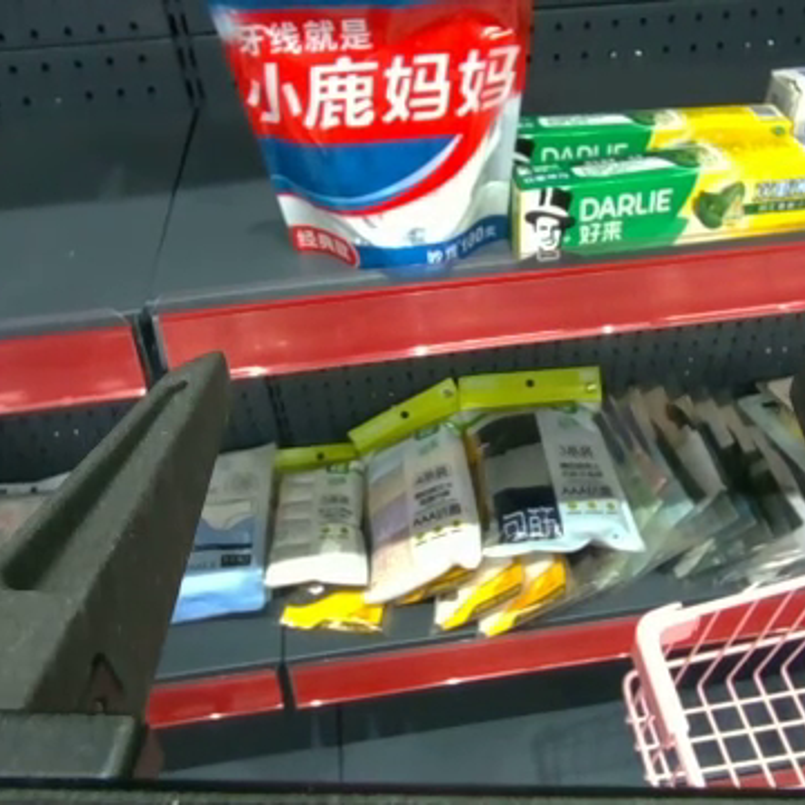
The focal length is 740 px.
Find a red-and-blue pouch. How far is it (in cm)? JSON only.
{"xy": [376, 124], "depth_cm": 35.8}
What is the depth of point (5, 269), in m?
0.435
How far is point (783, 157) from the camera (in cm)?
41.3
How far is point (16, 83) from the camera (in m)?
0.588
